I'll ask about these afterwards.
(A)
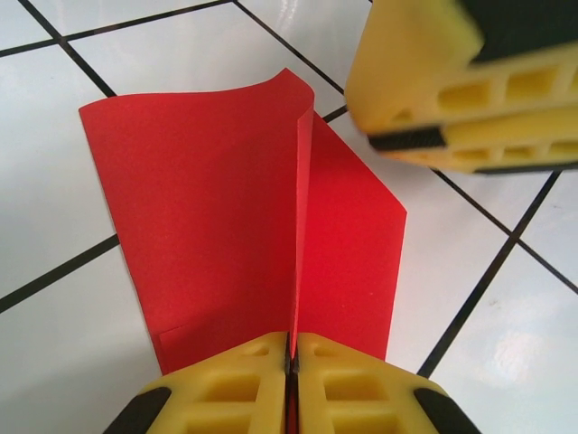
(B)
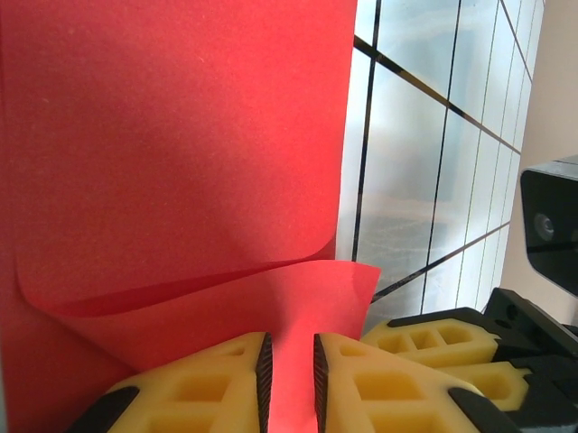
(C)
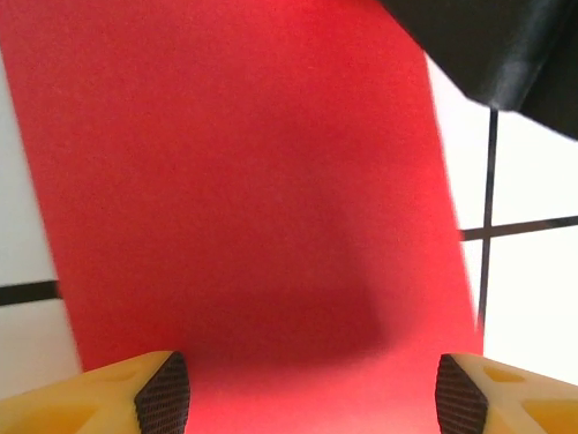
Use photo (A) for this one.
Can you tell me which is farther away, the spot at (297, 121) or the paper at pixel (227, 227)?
spot at (297, 121)
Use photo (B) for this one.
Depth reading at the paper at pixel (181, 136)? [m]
0.073
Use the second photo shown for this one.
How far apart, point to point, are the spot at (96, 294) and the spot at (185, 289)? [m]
0.020
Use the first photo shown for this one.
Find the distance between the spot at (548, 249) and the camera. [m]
0.166
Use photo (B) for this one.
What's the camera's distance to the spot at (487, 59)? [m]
0.270
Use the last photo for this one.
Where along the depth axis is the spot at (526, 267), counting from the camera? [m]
0.158
